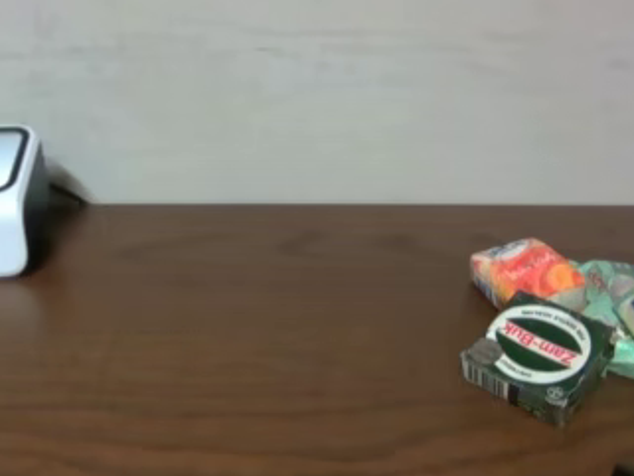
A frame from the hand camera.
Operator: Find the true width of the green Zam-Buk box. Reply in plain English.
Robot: My estimate is 64 mm.
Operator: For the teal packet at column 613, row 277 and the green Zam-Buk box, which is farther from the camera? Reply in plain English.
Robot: The teal packet sits farther back.
